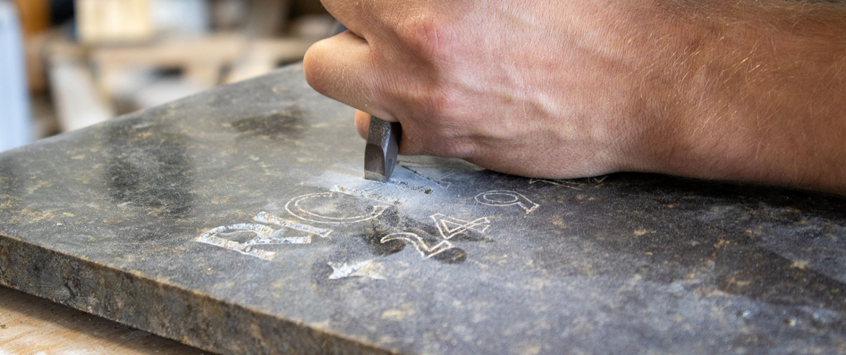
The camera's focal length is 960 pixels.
Kindly provide the distance between the metal chisel at <382, 149> and the surface at <646, 150>. (Unit: cm) A rough figure will do. Just the number. 11
Kindly provide the distance between the surface at <602, 48> and the surface at <798, 266>. (Unit: cm) A rough figure will do. Just the number. 11
What's the range from the camera to the metal chisel at <382, 149> in cm? A rough figure will do. Just the number. 38
Which is nearer to the camera, would you say: the surface at <798, 266> or the surface at <602, 48>? surface at <798, 266>
Where along the depth axis is the surface at <646, 150>, counting from the camera in cm? A rough figure will do. Just the number. 38
So how far away from us is the surface at <370, 87> in this picture in cm? A rough figure will do. Just the number. 37
